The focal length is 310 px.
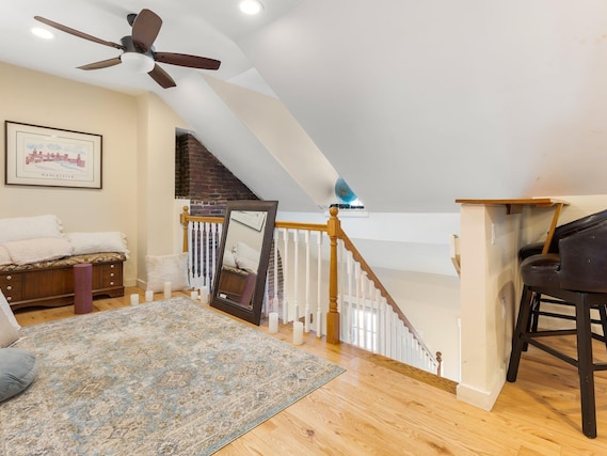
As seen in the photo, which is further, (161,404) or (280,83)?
(280,83)

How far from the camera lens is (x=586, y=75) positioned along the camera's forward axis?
6.74 feet

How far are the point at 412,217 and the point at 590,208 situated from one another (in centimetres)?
170

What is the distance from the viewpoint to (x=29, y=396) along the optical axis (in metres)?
1.80

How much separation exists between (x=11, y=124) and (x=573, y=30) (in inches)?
202

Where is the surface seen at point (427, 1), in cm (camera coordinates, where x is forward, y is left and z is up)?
(206, -81, 147)

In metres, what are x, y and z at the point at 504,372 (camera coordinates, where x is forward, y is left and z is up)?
(2.07, -1.31, -0.94)

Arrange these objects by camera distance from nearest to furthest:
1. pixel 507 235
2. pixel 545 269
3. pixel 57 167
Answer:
pixel 545 269 < pixel 507 235 < pixel 57 167

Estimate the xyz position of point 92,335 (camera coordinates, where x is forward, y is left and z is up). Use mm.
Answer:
(2666, 1811, -923)

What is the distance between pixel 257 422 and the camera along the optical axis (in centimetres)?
163

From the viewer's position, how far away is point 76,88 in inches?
154

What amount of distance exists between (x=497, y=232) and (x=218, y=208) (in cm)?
401

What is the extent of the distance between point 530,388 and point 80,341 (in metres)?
3.31

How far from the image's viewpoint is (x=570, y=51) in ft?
6.52

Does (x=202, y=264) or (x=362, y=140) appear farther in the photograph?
(x=202, y=264)

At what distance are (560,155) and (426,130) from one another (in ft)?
3.43

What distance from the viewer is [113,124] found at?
4.24 meters

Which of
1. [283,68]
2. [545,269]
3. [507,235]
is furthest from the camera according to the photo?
[283,68]

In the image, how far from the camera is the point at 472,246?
1777 mm

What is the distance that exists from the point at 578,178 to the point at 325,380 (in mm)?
2650

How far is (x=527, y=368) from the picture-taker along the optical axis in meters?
2.24

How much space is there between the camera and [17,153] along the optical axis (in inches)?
139

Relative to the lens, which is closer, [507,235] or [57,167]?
[507,235]
